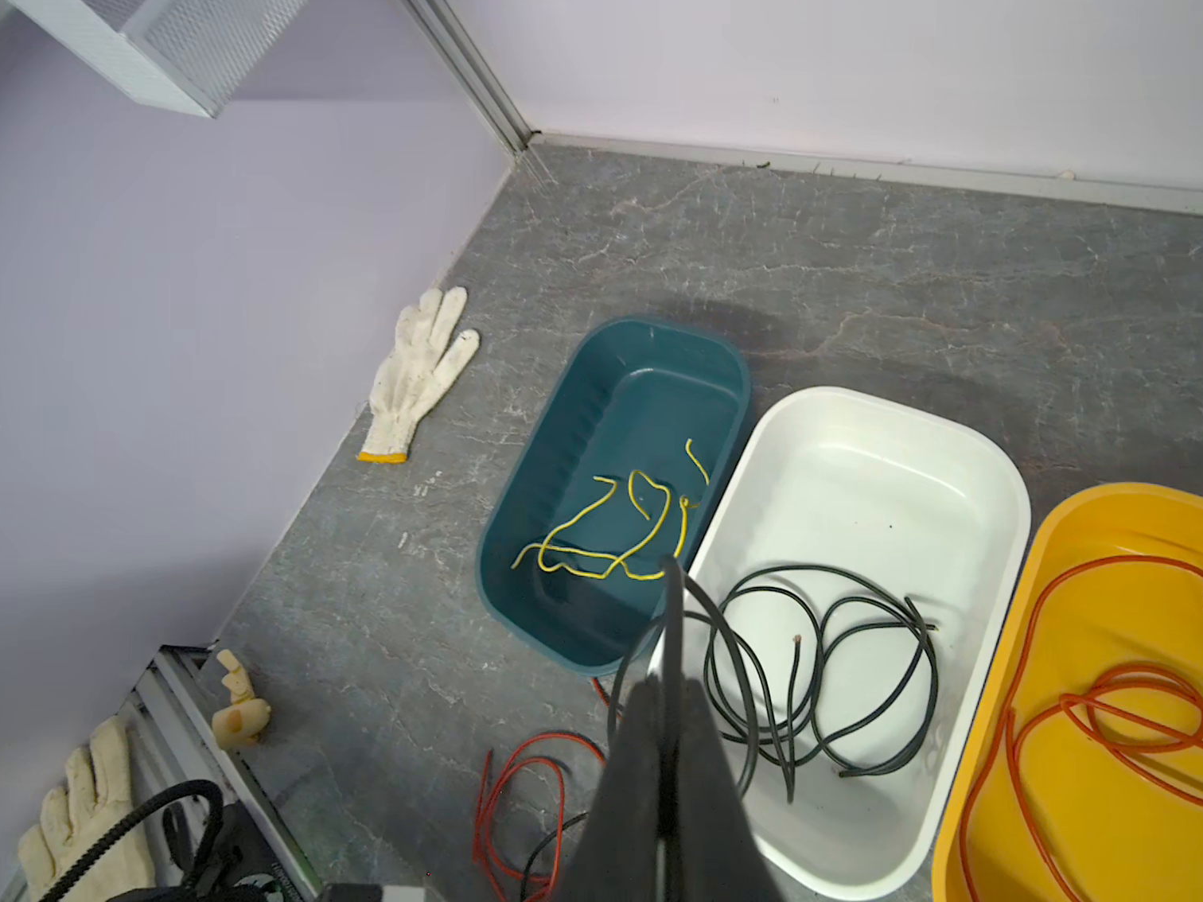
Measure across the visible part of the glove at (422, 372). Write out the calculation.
Real span ≈ 21.1 cm
Opposite edges: (387, 462), (456, 287)
Apparent span = √((456 - 387)² + (462 - 287)²) = 188 px
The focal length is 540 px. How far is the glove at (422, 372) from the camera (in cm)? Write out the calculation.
Depth = focal length · real span / apparent span = 540 · 21.1 / 188 = 60.6 cm
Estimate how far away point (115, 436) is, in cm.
50.3
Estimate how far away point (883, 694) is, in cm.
33.4
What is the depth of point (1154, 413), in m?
0.34
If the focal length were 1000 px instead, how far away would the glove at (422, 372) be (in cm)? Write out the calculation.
Depth = focal length · real span / apparent span = 1000 · 21.1 / 188 = 112.2 cm
